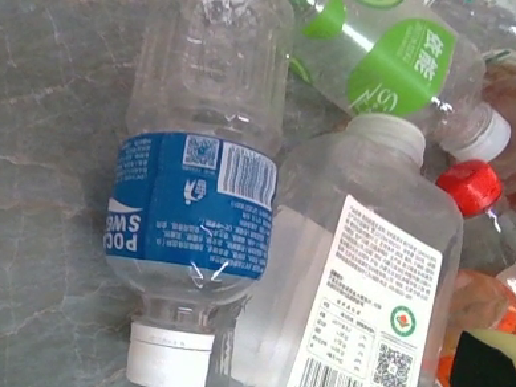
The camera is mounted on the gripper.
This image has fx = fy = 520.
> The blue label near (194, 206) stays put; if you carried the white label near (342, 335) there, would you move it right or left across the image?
left
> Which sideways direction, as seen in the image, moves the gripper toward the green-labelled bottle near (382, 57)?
right
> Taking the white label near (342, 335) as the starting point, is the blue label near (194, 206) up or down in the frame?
up
